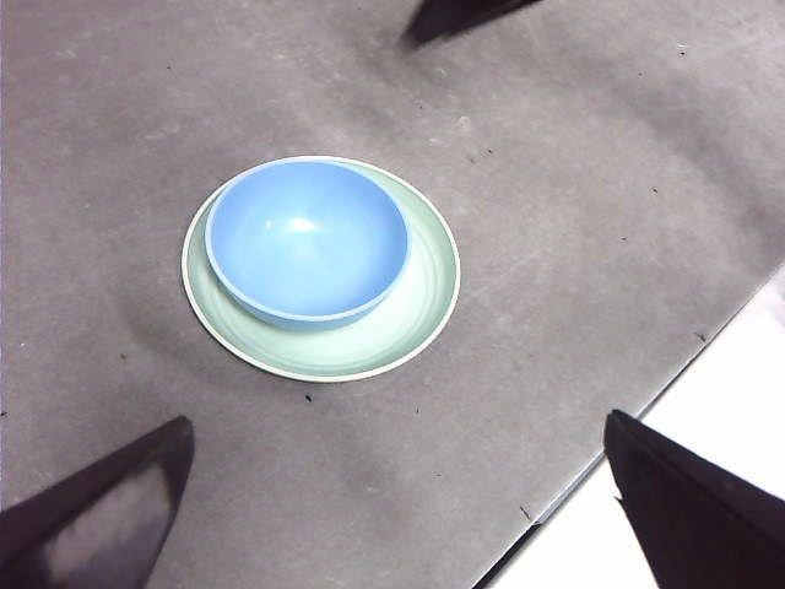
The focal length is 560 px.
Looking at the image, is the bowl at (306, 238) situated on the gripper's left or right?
left

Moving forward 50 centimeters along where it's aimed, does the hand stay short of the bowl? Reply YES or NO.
NO

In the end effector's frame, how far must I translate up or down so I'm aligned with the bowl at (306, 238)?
down: 4.0 centimeters

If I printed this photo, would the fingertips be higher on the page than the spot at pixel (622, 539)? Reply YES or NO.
YES

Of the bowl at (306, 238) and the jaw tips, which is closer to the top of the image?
the bowl at (306, 238)

